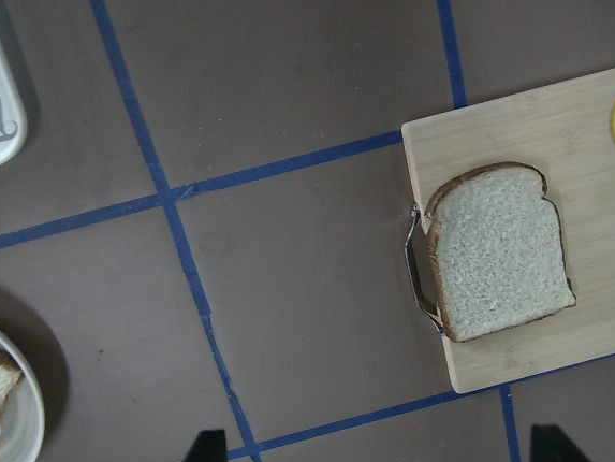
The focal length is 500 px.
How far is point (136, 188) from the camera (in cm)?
37.8
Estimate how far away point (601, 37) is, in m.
0.37
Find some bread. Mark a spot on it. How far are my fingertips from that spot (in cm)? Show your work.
Where the fingertips would meet: pixel (374, 437), depth ~ 16.0 cm
Bread: pixel (494, 242), depth ~ 38.7 cm
Ahead = object depth - fingertip depth = 38.7 - 16.0 = 22.7 cm
Right of the fingertips ~ 10.9 cm
Down from the fingertips ~ -7.0 cm
Straight-line distance = sqrt(ahead**2 + right**2 + down**2) = sqrt(22.7**2 + 10.9**2 + (-7.0)**2) = 26.1 cm
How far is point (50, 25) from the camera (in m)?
0.34
